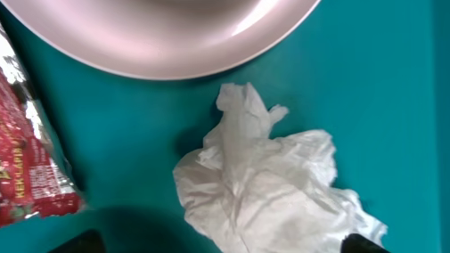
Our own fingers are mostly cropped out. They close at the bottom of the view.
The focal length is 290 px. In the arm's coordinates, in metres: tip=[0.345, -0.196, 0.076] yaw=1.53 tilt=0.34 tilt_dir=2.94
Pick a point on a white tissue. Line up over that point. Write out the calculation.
White tissue: pixel (262, 203)
Spot straight below the gripper: (217, 204)
Gap right in the image: about 0.021 m
Gap up in the image: about 0.001 m
Image right, in the arm's axes = (cos(yaw), sin(yaw)) = (cos(1.53), sin(1.53)) = (0.041, 0.999)
Image up, in the arm's axes = (-sin(yaw), cos(yaw)) = (-0.999, 0.041)
Move = gap right * image right + gap up * image up = 0.021 * (0.041, 0.999) + 0.001 * (-0.999, 0.041) = (0.000, 0.021) m
Goal = tip + move = (0.345, -0.196) + (0.000, 0.021) = (0.345, -0.175) m
Distance to move = sqrt(0.000^2 + 0.021^2) = 0.021 m
Lined up before the move (within 0.02 m)? 0.021 >= 0.02, so no
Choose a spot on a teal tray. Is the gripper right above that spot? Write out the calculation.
Teal tray: pixel (371, 74)
Spot straight below the gripper: (217, 204)
Gap right in the image: about 0.090 m
Gap up in the image: about 0.066 m
Image right, in the arm's axes = (cos(yaw), sin(yaw)) = (cos(1.53), sin(1.53)) = (0.041, 0.999)
Image up, in the arm's axes = (-sin(yaw), cos(yaw)) = (-0.999, 0.041)
Move = gap right * image right + gap up * image up = 0.090 * (0.041, 0.999) + 0.066 * (-0.999, 0.041) = (-0.062, 0.093) m
Goal = tip + move = (0.345, -0.196) + (-0.062, 0.093) = (0.283, -0.103) m
Distance to move = sqrt((-0.062)^2 + 0.093^2) = 0.112 m
Lined up (within 0.02 m)? 0.112 >= 0.02, so no
